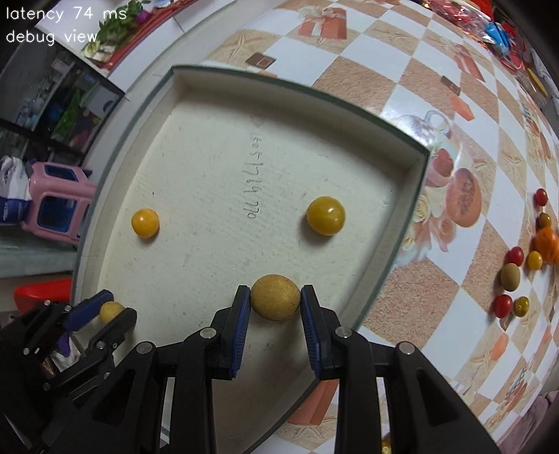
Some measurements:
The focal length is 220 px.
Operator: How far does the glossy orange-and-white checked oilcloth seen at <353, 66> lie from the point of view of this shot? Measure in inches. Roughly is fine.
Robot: Roughly 6 inches
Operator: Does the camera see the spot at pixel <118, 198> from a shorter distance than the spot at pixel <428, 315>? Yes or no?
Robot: No
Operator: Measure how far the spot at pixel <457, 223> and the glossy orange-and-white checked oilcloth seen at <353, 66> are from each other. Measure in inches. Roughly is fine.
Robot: Roughly 7 inches
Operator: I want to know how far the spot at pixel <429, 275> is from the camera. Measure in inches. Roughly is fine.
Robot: Roughly 5 inches
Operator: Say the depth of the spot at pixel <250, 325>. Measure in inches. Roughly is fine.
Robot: Roughly 5 inches
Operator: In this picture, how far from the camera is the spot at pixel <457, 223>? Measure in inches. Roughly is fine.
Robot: Roughly 5 inches
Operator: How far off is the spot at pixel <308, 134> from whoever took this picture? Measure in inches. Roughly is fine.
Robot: Roughly 5 inches
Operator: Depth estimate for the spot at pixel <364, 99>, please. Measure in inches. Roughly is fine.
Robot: Roughly 6 inches
